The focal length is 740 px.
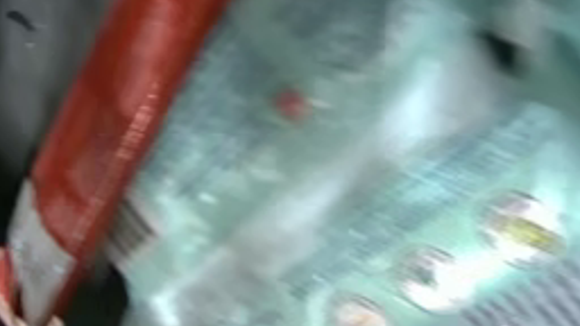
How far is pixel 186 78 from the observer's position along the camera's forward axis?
13.5 cm

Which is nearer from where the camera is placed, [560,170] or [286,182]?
[560,170]

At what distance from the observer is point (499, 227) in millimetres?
124

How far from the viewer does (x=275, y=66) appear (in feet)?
0.418

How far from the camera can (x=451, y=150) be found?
12.1cm

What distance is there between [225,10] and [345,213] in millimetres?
42

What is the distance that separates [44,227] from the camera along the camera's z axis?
5.93 inches

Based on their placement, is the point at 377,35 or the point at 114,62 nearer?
the point at 377,35

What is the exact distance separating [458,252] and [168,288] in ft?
0.211

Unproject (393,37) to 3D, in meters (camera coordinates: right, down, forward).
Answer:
(0.016, -0.020, 0.118)

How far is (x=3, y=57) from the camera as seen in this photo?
178 millimetres

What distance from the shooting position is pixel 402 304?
138mm

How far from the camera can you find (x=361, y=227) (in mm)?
134

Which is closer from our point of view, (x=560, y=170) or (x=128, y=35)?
(x=560, y=170)

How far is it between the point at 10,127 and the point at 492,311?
4.82 inches

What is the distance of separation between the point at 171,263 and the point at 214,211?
1.9 centimetres

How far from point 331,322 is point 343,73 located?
5.1 cm

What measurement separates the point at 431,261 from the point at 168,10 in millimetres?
64

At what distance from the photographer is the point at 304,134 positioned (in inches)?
5.15

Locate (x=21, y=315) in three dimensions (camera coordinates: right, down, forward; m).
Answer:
(-0.062, 0.035, 0.170)

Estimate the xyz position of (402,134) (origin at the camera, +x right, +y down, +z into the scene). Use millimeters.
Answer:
(18, -5, 124)
